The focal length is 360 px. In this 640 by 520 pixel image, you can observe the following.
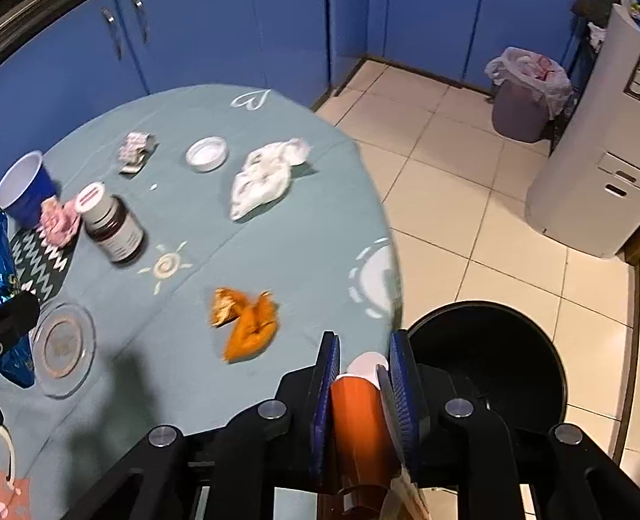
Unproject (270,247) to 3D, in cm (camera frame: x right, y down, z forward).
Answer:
(-3.9, -1.0, 28.4)

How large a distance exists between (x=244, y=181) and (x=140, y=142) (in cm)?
15.5

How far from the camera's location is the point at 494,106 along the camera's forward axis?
1.195 metres

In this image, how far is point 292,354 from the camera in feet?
0.782

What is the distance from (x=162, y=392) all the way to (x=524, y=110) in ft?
4.411

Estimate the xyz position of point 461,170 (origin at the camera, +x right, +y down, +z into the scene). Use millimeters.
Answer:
(472, -303, 1120)

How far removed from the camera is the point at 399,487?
74mm

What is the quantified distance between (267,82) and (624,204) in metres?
1.087

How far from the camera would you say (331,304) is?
0.255m

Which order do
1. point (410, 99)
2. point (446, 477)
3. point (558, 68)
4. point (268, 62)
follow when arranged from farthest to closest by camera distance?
1. point (410, 99)
2. point (558, 68)
3. point (268, 62)
4. point (446, 477)

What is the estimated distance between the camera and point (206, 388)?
0.230 m

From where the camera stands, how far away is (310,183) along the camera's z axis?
0.314 m

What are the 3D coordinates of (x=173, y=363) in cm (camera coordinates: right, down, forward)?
(-10.8, 7.5, 24.1)

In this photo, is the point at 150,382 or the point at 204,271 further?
the point at 204,271

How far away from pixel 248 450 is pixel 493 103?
1.623m

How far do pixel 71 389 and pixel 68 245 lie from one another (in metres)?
0.153

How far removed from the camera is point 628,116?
0.532m

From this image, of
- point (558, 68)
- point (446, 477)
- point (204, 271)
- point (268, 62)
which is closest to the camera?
point (446, 477)

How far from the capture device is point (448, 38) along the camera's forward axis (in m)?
1.202

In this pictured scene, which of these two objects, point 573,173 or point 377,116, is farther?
point 377,116

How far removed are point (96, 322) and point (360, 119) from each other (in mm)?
1219

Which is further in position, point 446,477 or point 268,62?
point 268,62

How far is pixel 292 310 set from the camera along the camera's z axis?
255 mm
